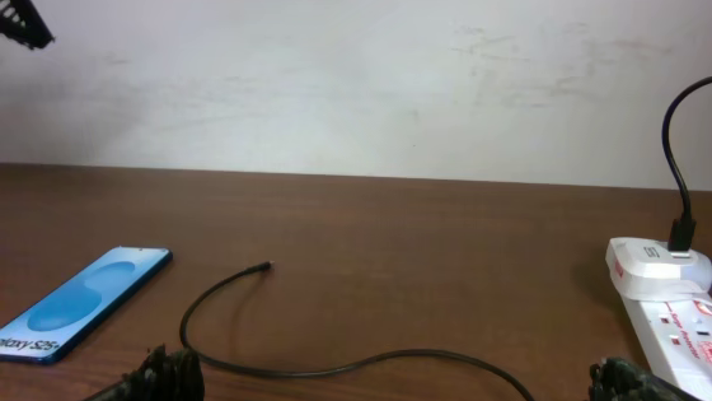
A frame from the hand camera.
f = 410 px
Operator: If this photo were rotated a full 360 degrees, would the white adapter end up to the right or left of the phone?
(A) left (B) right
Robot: B
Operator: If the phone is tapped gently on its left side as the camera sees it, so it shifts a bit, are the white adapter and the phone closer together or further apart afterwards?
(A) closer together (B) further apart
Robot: A
